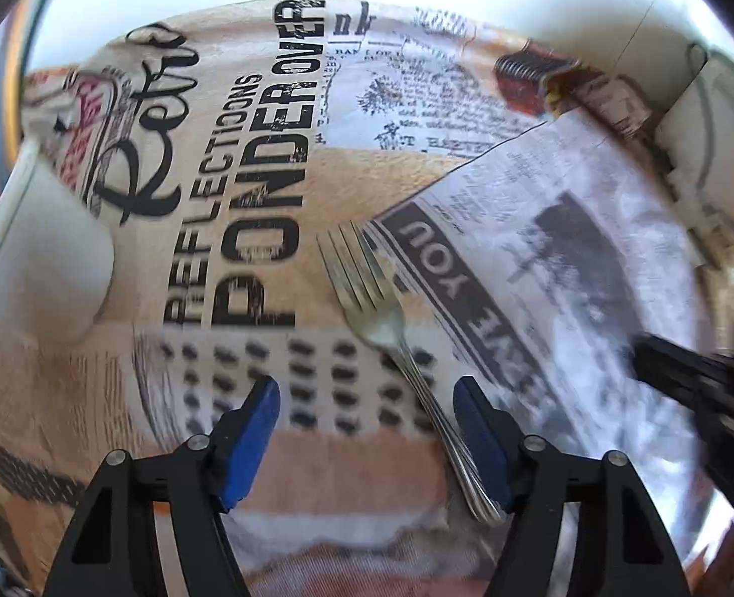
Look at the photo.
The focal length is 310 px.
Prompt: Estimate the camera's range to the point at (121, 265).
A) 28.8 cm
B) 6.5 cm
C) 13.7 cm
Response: C

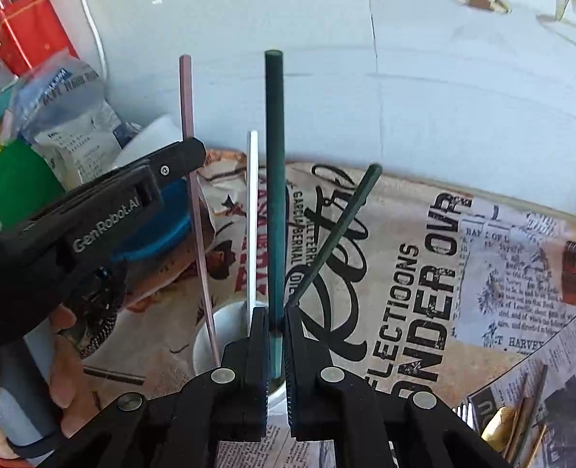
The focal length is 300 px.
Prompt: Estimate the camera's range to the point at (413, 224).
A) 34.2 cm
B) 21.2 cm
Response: A

